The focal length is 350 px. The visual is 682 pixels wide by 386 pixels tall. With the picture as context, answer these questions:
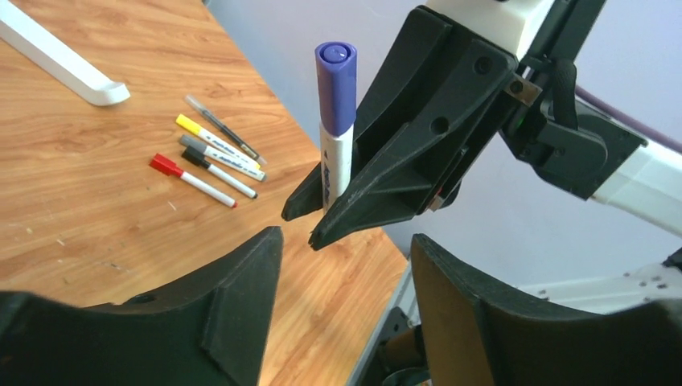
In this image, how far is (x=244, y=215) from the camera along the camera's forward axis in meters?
0.43

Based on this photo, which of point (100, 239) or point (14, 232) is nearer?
point (14, 232)

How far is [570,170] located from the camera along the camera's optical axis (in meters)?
0.24

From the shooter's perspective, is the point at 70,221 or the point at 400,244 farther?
the point at 400,244

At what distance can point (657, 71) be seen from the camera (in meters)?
0.51

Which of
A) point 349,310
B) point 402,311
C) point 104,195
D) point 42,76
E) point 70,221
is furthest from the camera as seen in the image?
point 402,311

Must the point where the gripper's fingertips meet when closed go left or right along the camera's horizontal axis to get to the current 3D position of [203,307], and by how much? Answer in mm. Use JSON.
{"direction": "left", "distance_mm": 29}

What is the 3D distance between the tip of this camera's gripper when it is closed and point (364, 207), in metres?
0.03

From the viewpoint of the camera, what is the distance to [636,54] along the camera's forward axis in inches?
20.41

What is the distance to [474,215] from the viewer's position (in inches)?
26.41

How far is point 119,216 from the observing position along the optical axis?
314 millimetres

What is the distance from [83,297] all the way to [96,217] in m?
0.07

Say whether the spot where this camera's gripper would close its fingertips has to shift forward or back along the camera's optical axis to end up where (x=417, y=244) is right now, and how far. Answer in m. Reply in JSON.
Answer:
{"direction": "back", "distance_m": 0.019}

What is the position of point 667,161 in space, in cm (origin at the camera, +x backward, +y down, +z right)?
(-24.7, -2.5, 23.1)

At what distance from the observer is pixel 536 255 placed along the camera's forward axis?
64.6cm

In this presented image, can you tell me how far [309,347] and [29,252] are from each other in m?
0.26

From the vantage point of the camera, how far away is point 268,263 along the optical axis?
12.4cm

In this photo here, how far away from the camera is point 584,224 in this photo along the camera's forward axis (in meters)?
0.60

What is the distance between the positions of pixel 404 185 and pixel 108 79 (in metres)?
0.36

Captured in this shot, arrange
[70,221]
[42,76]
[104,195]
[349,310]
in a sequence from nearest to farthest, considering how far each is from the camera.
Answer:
[70,221] < [104,195] < [42,76] < [349,310]

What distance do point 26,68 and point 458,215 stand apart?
2.143ft

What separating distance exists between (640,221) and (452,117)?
60.6cm

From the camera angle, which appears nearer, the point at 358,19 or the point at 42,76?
the point at 42,76

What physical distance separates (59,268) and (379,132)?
0.856ft

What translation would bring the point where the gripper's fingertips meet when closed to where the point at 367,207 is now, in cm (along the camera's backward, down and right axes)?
(-2.5, -1.3, 1.1)

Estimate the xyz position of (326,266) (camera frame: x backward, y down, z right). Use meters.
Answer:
(-0.487, 0.098, -0.029)

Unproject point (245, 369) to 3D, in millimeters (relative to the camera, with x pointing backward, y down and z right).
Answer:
(-99, 49, -29)
